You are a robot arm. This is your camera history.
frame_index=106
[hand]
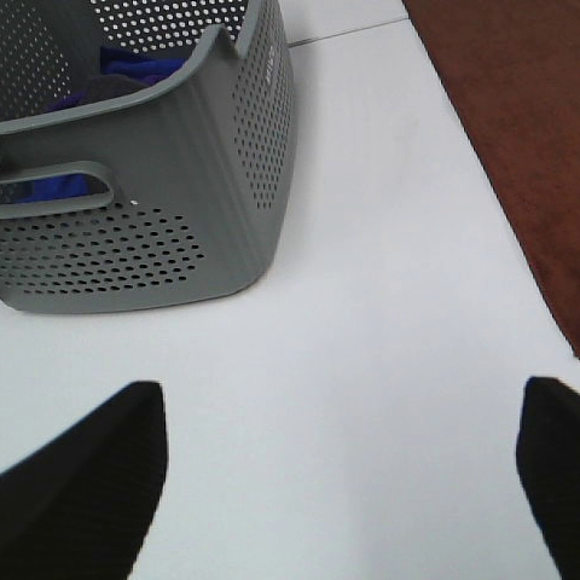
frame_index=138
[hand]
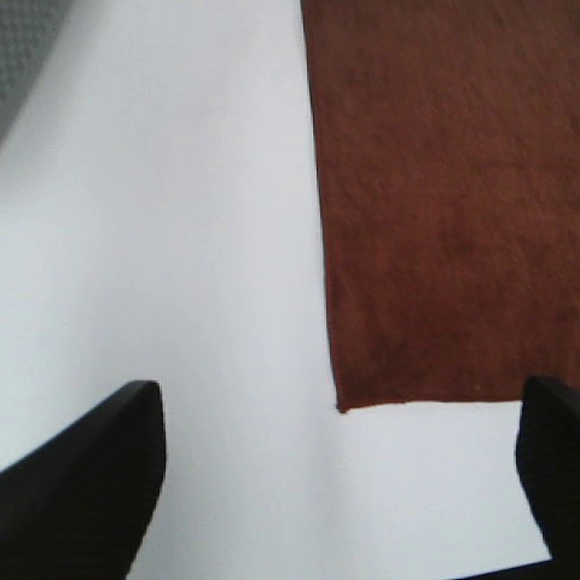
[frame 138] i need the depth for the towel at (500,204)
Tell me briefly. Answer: 444 mm.
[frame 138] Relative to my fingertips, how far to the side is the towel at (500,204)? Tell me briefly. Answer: About 124 mm right, I think.
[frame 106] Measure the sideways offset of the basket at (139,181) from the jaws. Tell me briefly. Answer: 121 mm left to line up with the basket at (139,181).
